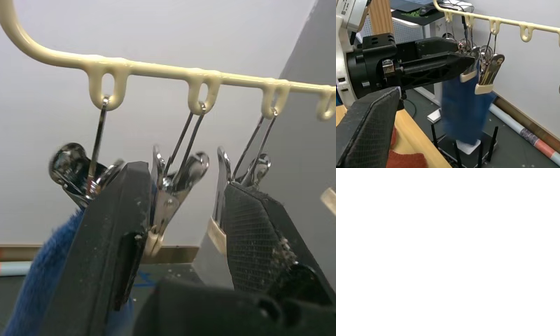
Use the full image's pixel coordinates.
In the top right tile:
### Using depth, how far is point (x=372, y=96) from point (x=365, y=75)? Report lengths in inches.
about 4.3 inches

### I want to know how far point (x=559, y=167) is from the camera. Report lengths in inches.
about 44.5 inches

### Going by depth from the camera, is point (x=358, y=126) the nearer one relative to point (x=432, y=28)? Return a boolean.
true

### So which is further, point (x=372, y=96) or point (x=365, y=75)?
point (x=365, y=75)

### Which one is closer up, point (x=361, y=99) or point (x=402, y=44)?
point (x=361, y=99)

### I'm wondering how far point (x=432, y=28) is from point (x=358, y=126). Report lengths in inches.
about 39.9 inches

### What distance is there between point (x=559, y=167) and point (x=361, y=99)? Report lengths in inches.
about 49.6 inches

